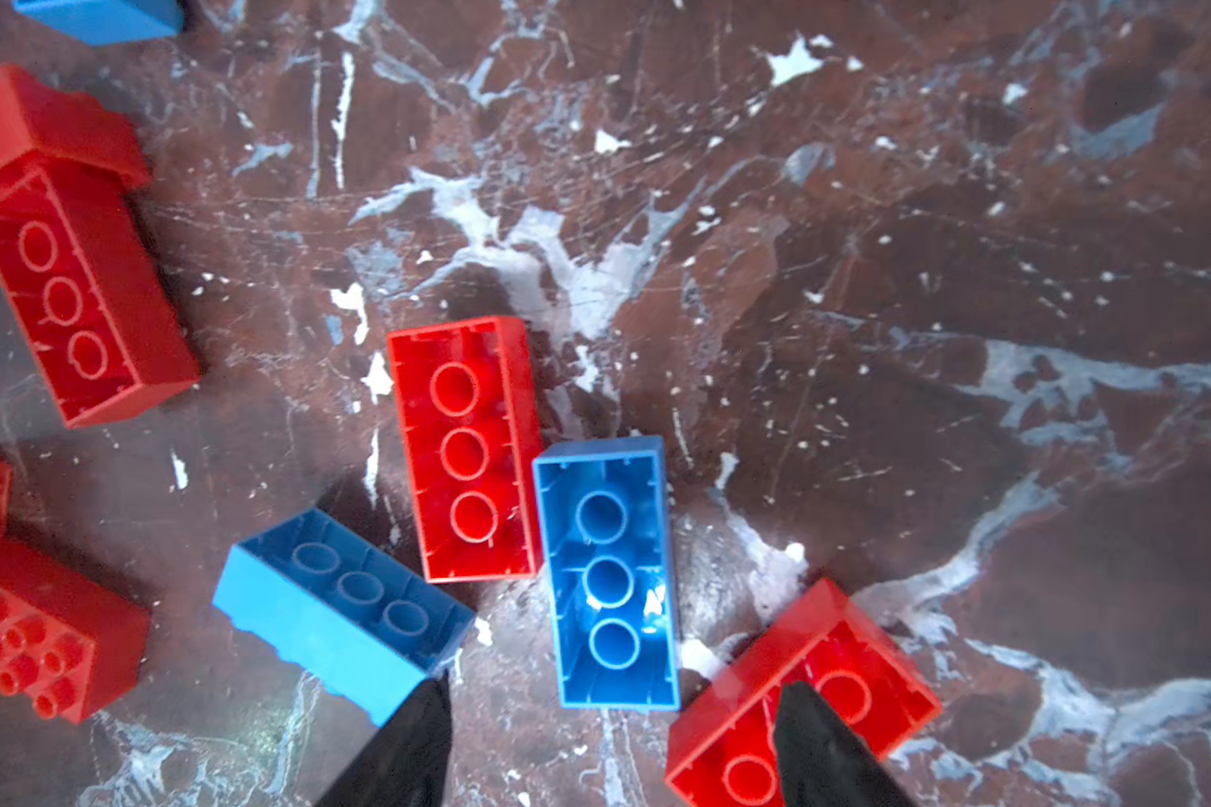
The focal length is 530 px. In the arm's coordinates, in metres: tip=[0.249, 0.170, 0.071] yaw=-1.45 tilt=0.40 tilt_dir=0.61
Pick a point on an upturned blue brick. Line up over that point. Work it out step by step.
Upturned blue brick: at (607, 572)
Where the gripper would land: (632, 593)
Error right in the image ~ -0.008 m
Error up in the image ~ 0.003 m
Image right, in the arm's axes = (cos(yaw), sin(yaw)) = (cos(-1.45), sin(-1.45)) = (0.121, -0.993)
Image up, in the arm's axes = (-sin(yaw), cos(yaw)) = (0.993, 0.121)
Move = error right * image right + error up * image up = -0.008 * (0.121, -0.993) + 0.003 * (0.993, 0.121) = (0.002, 0.008) m
Goal = tip + move = (0.249, 0.170) + (0.002, 0.008) = (0.251, 0.178) m
Length of the move = sqrt(0.002**2 + 0.008**2) = 0.008 m
Lined up to begin with (within 0.02 m)? 0.008 < 0.02, so yes
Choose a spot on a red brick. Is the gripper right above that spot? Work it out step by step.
Red brick: at (464, 452)
Where the gripper would land: (632, 593)
Error right in the image ~ -0.047 m
Error up in the image ~ 0.032 m
Image right, in the arm's axes = (cos(yaw), sin(yaw)) = (cos(-1.45), sin(-1.45)) = (0.121, -0.993)
Image up, in the arm's axes = (-sin(yaw), cos(yaw)) = (0.993, 0.121)
Move = error right * image right + error up * image up = -0.047 * (0.121, -0.993) + 0.032 * (0.993, 0.121) = (0.026, 0.051) m
Goal = tip + move = (0.249, 0.170) + (0.026, 0.051) = (0.275, 0.221) m
Length of the move = sqrt(0.026**2 + 0.051**2) = 0.057 m
Lined up (within 0.02 m)? 0.057 >= 0.02, so no
